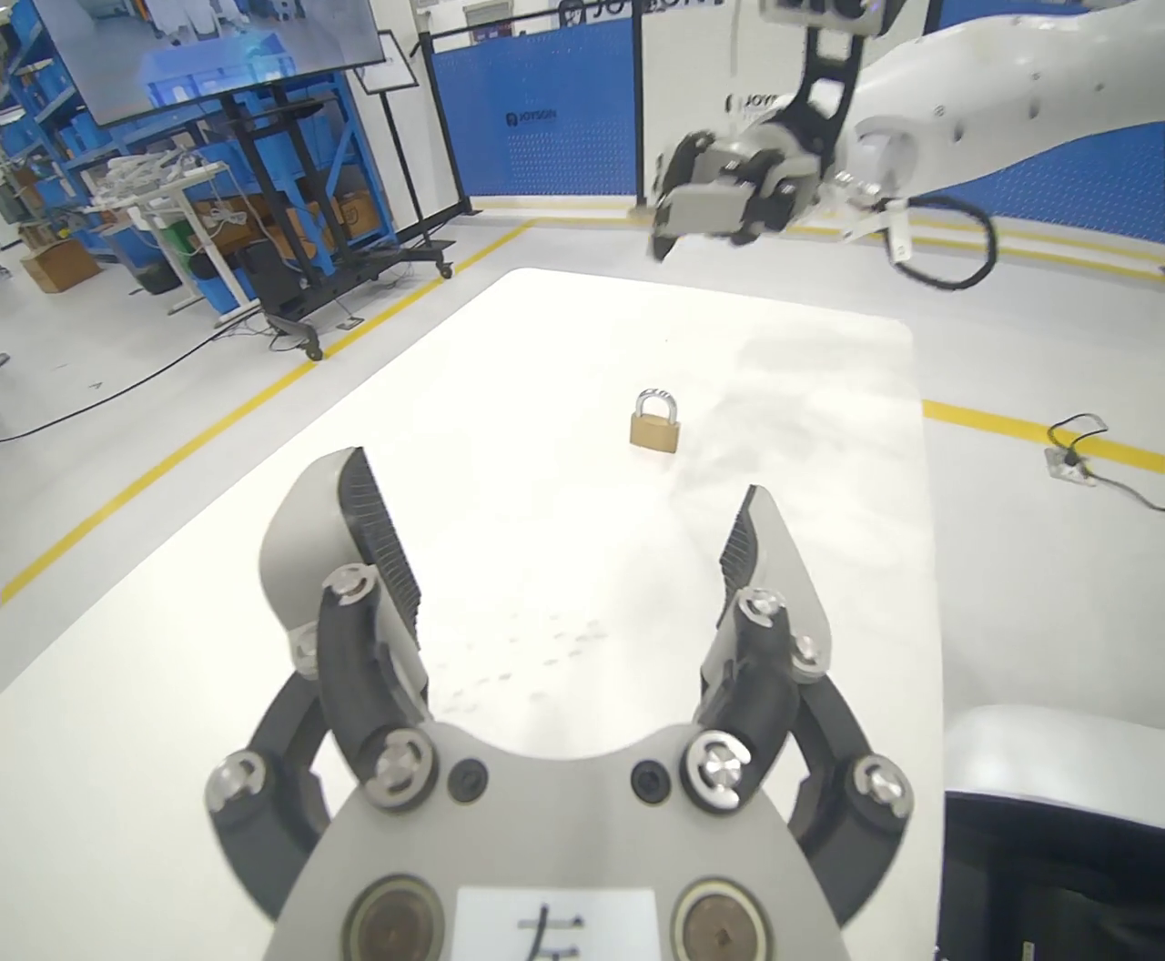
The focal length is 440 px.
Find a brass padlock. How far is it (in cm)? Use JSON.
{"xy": [653, 431], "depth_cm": 40.0}
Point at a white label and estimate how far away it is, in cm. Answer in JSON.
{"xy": [499, 922], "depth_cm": 5.0}
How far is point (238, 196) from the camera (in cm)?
249.2
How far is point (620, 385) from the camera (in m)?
0.486
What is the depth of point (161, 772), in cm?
25.6
